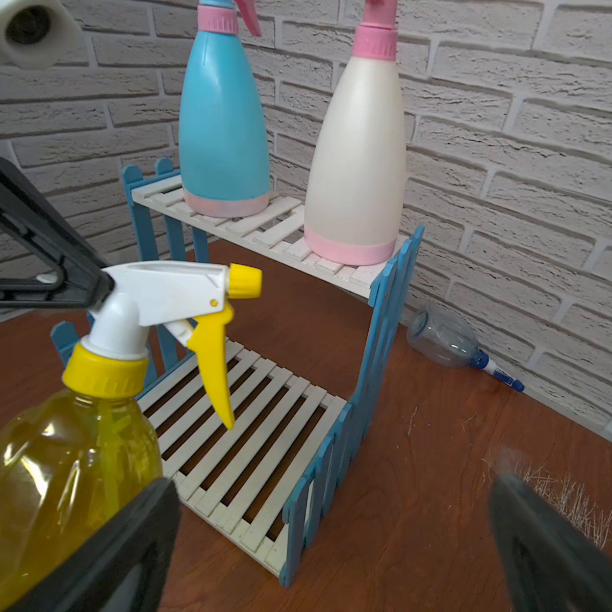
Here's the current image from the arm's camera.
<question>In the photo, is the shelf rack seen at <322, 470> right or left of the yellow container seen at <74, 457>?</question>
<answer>Right.</answer>
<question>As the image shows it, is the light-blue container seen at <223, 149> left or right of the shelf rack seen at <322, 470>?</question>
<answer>Left.</answer>
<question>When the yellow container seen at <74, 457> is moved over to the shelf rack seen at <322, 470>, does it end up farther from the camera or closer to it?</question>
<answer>Farther.</answer>
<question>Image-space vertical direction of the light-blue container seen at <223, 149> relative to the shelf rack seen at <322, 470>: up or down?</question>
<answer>Up.</answer>
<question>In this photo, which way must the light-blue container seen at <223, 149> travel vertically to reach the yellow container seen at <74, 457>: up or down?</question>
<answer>Down.</answer>
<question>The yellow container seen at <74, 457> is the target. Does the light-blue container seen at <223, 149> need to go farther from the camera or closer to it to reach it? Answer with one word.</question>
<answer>Closer.</answer>
